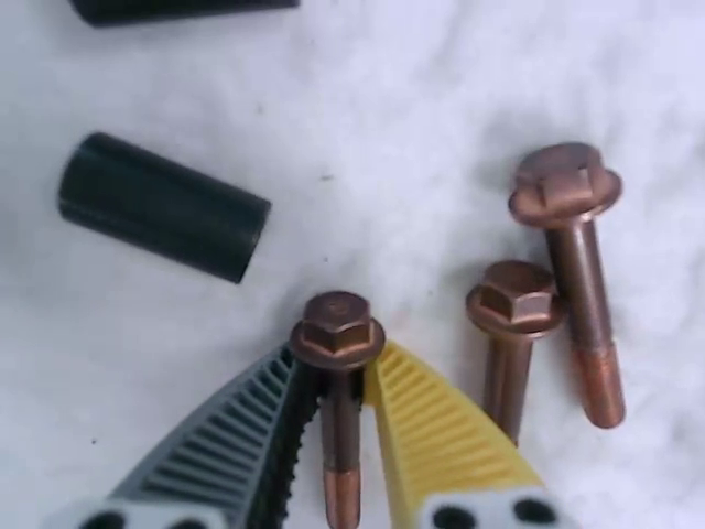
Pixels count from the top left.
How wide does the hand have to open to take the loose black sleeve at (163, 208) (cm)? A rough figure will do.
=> I'd estimate 2cm.
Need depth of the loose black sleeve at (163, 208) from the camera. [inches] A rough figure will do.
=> That's 4in.
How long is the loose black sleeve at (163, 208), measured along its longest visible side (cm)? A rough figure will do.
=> It comes to about 4cm.
